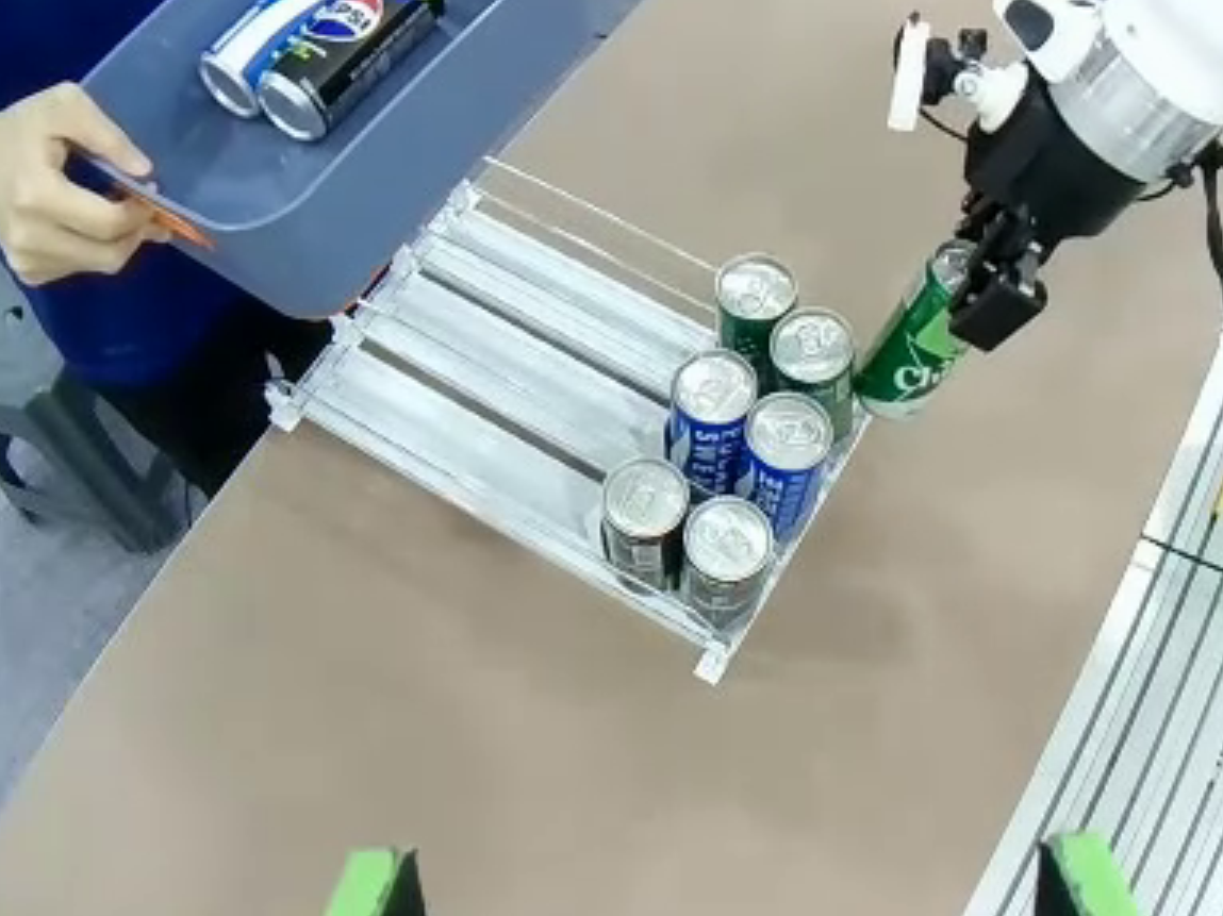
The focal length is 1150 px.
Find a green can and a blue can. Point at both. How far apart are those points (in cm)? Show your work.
Green can: pixel (914, 349), depth ≈ 68.4 cm
Blue can: pixel (787, 438), depth ≈ 66.9 cm
Gap in the image plane ≈ 9.6 cm
Depth gap = 68.4 − 66.9 = 1.5 cm
Distance = √(gap in the image plane² + depth gap²) = √(9.6² + 1.5²) = 9.7 cm
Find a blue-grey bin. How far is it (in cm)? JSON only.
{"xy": [298, 221], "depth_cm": 52.9}
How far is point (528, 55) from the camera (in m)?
0.628
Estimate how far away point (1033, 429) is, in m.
0.848
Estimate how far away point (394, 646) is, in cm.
75.0
